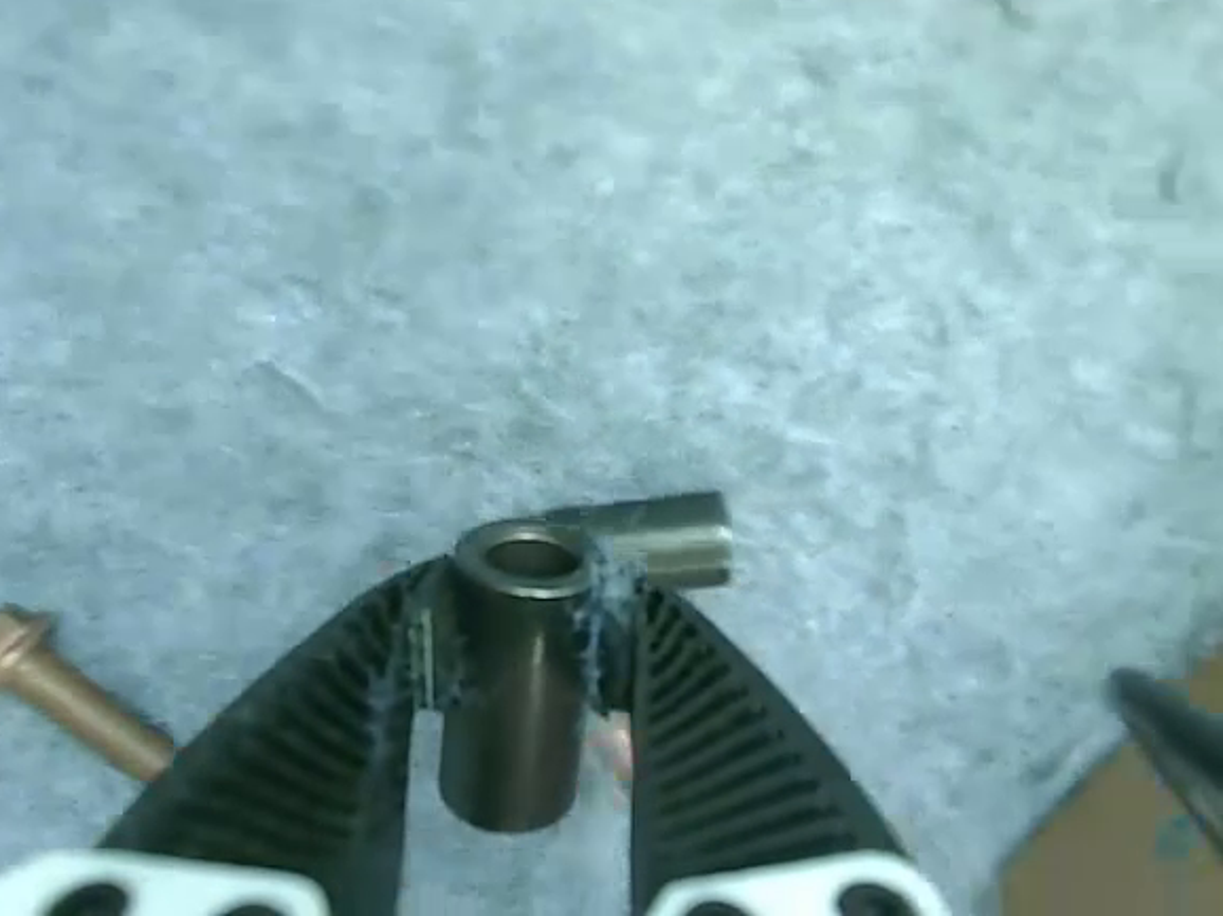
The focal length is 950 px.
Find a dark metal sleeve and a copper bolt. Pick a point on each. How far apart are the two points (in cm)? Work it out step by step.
Dark metal sleeve: at (510, 576), depth ≈ 11.7 cm
Copper bolt: at (7, 656), depth ≈ 18.1 cm
Gap across the image ≈ 10.3 cm
Depth gap = 18.1 - 11.7 = 6.4 cm
Total distance = √(gap across the image² + depth gap²) = √(10.3² + 6.4²) = 12.1 cm
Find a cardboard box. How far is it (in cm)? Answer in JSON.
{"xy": [1118, 851], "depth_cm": 18.1}
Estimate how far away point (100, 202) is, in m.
0.168
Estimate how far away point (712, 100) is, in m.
0.161
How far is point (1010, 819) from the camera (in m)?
0.201
